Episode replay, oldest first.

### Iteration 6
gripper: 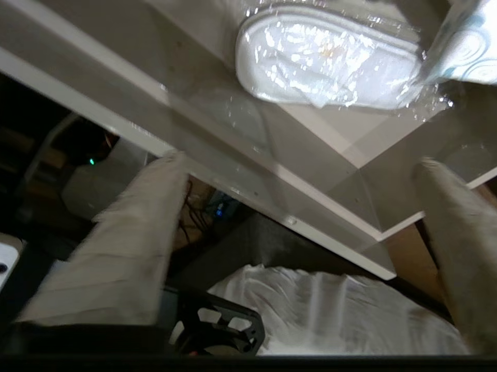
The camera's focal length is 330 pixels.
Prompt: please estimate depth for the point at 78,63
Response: Around 29 cm.


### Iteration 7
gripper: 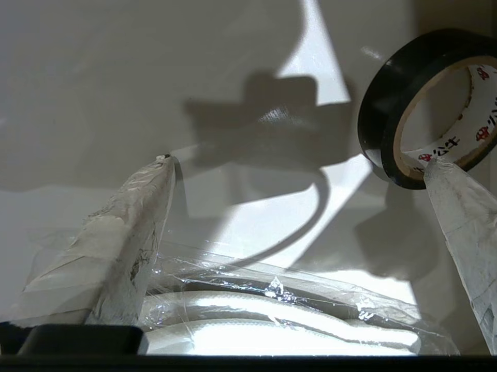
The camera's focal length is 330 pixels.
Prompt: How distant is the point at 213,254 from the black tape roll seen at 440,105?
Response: Around 12 cm.

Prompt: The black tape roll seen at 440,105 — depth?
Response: Around 14 cm.

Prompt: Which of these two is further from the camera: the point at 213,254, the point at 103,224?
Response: The point at 213,254.


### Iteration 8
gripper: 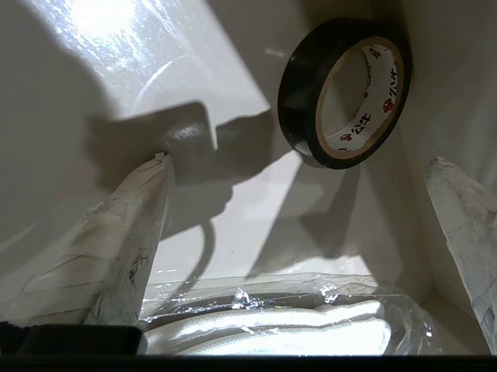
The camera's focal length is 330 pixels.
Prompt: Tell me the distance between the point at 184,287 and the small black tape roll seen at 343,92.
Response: Around 12 cm.


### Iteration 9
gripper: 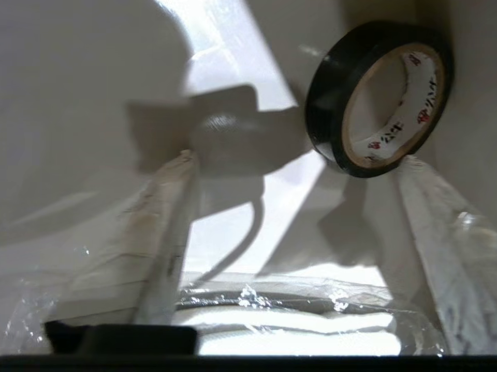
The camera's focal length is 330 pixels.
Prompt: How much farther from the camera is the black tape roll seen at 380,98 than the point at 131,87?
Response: Around 4 cm.

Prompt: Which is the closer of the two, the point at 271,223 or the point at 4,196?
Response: The point at 4,196.

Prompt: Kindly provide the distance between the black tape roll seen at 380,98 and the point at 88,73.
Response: Around 12 cm.


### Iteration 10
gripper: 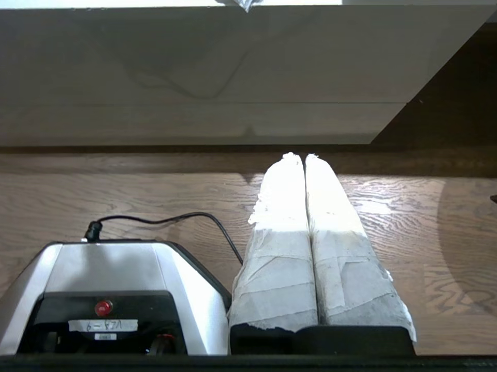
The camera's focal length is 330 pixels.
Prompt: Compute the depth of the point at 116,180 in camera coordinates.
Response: Around 93 cm.

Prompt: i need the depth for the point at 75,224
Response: Around 92 cm.

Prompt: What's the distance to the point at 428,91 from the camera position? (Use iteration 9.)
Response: Around 14 cm.

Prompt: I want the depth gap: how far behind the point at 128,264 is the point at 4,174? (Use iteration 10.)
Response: Around 33 cm.

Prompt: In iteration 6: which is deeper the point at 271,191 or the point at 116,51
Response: The point at 271,191.

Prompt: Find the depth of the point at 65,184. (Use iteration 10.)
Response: Around 94 cm.

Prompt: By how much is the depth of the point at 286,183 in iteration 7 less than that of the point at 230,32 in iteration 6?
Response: 29 cm.

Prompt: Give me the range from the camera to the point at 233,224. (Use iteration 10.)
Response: Around 88 cm.

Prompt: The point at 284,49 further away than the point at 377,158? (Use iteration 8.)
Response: No.

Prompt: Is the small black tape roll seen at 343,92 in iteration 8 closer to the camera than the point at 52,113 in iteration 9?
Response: No.

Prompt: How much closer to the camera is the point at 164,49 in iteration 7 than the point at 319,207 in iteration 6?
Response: 34 cm.

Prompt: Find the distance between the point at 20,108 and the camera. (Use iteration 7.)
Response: Around 11 cm.

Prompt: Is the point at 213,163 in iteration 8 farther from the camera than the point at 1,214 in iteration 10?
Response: No.

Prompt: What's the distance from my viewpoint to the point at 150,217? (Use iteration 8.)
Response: Around 10 cm.

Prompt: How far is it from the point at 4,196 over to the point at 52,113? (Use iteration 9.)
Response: Around 3 cm.

